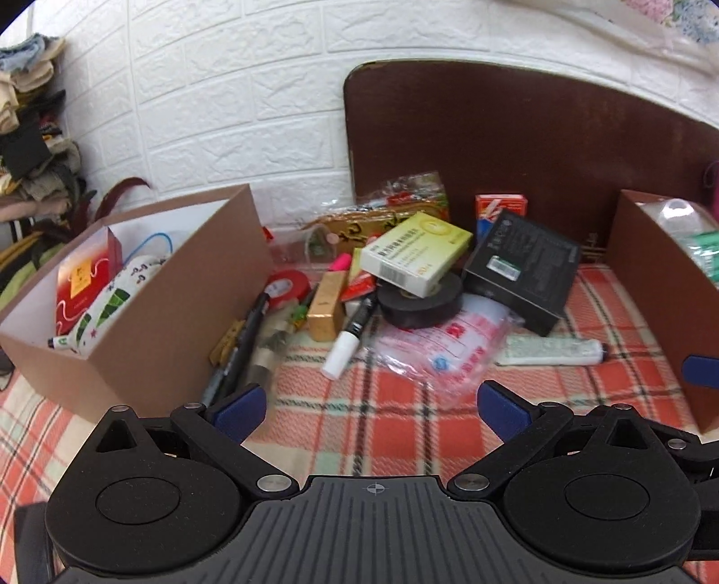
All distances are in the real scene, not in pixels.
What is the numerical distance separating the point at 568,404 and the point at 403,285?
0.17 meters

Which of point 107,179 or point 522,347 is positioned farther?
point 107,179

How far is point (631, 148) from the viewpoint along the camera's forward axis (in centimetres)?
29.9

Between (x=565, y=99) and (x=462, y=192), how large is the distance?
0.590ft

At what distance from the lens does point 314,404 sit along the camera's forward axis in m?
0.26

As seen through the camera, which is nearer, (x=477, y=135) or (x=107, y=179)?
(x=477, y=135)

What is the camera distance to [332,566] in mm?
39

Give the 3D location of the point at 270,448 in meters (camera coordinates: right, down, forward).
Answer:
(-0.077, 0.108, 0.228)

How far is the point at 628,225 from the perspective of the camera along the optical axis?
1.036 feet

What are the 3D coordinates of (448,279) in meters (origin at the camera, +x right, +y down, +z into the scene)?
(0.070, -0.024, 0.309)

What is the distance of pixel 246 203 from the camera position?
33.3cm

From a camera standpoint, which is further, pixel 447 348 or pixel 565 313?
pixel 565 313

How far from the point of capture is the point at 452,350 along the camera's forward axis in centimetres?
25.8

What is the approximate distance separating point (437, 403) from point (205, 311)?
0.21 metres

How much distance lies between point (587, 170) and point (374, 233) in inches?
11.35

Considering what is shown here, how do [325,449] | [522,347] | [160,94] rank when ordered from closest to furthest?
[325,449] < [522,347] < [160,94]

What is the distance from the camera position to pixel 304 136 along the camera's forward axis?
377mm

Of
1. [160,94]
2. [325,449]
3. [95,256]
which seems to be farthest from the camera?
[160,94]

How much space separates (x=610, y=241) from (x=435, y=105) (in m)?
0.29

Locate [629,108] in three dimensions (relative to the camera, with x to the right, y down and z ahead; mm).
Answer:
(319, -244, 270)

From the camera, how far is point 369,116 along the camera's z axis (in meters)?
0.34

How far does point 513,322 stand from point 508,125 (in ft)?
0.74

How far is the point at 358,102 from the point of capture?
33.3 centimetres
